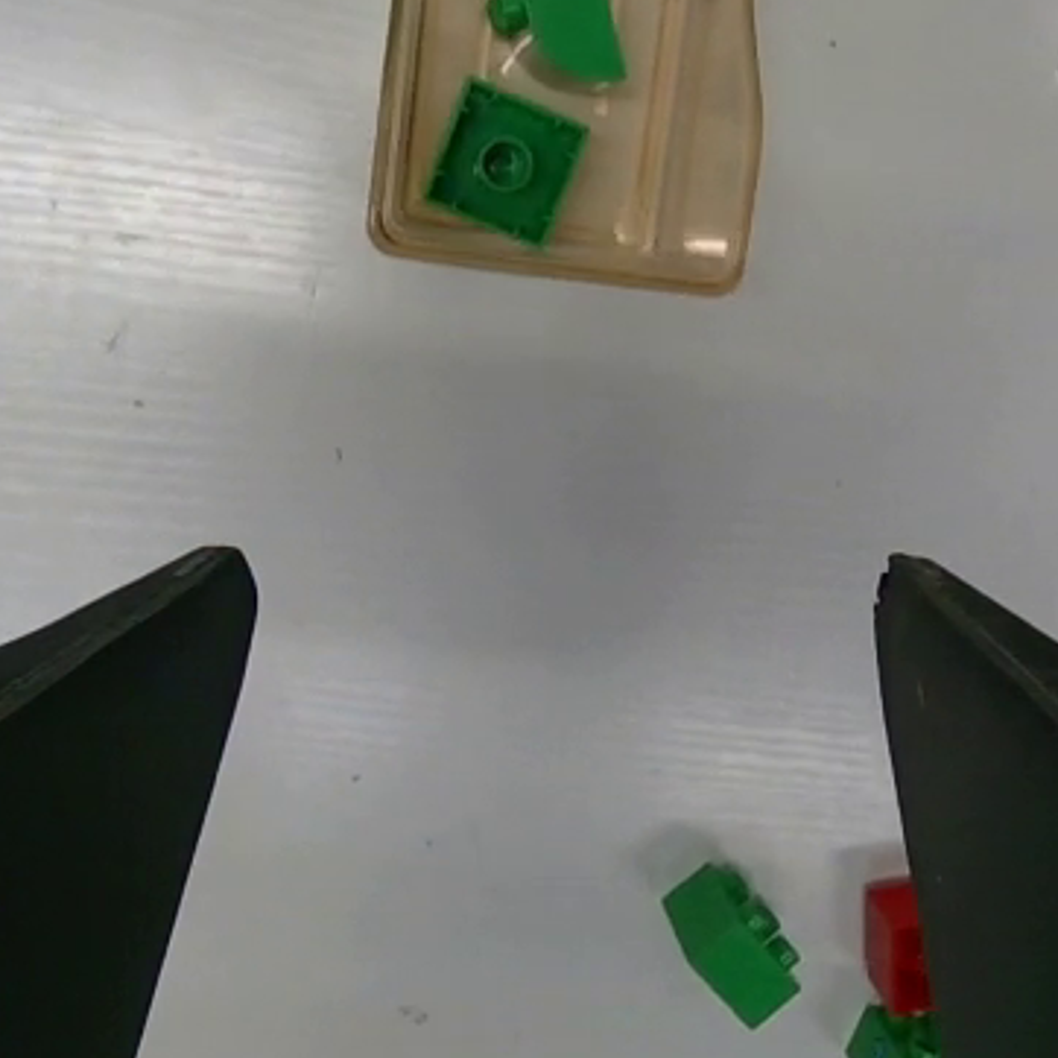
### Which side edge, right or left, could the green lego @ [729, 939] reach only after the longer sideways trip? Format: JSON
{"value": "left"}

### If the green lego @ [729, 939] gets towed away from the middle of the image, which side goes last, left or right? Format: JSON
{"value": "left"}

